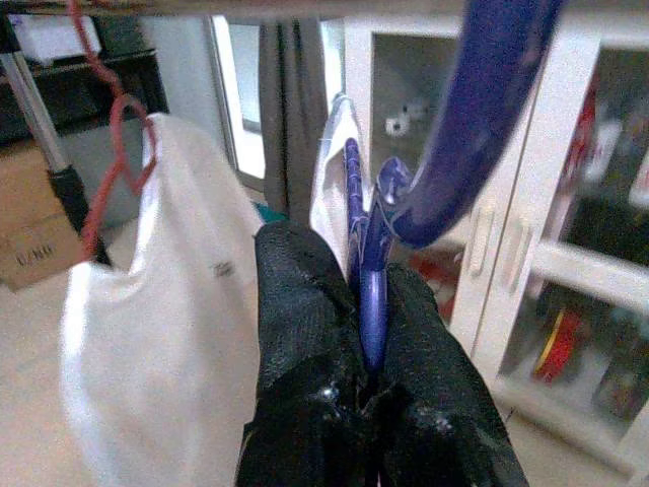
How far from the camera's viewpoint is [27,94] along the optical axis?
398mm

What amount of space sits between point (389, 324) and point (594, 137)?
0.718m

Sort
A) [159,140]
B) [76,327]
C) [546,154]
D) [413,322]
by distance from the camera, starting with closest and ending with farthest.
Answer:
[413,322] → [76,327] → [159,140] → [546,154]

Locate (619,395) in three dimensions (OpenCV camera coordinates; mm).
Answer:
(588, 311, 810)

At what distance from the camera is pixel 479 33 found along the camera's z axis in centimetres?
6.4

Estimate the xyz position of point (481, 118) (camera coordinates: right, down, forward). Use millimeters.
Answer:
(25, -20, 66)

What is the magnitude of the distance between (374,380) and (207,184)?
0.386 meters

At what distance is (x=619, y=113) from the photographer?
1.995 ft

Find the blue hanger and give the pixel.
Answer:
(461, 131)

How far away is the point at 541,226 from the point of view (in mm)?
680

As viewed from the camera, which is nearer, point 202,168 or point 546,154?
point 202,168

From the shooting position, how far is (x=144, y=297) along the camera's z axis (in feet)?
0.961

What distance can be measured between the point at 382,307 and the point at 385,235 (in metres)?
0.012

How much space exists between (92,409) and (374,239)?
0.224 metres

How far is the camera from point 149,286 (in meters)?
0.301

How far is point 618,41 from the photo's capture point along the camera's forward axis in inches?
20.00

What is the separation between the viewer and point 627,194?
0.620m

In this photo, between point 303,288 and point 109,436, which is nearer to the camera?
point 303,288
